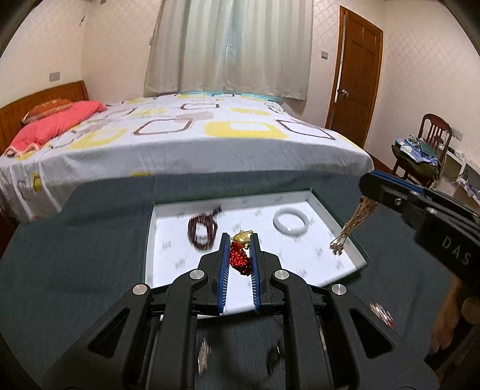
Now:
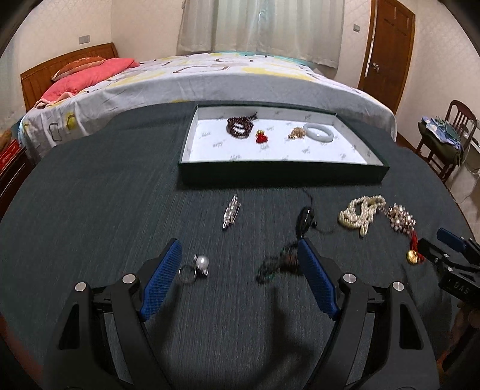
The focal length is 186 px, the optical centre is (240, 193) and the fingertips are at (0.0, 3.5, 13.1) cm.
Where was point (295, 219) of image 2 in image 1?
[266, 356]
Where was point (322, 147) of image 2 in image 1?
[296, 245]
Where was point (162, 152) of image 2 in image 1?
[123, 272]
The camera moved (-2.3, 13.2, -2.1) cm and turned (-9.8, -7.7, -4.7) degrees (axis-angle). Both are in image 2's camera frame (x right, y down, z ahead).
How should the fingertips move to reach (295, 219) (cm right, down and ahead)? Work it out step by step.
Same point in image 1: (266, 356)
Lens distortion: too large to triangulate
Depth by eye ≈ 19.7 cm
Right of the camera ≈ 6.1 cm
Down from the camera ≈ 2.8 cm
From the fingertips = (right, down, depth) - fingertips = (6.1, 2.8, 19.7) - (0.0, 3.5, 13.1) = (6.1, -0.7, 6.6) cm
Between the fingers? no
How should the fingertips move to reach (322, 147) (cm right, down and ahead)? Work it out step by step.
Same point in image 1: (296, 245)
Lens distortion: too large to triangulate
Depth by eye ≈ 31.1 cm
Right of the camera ≈ 15.2 cm
Down from the camera ≈ -8.6 cm
From the fingertips = (right, down, depth) - fingertips = (15.2, -8.6, 31.1) - (0.0, 3.5, 13.1) = (15.2, -12.1, 18.0) cm
Between the fingers? no
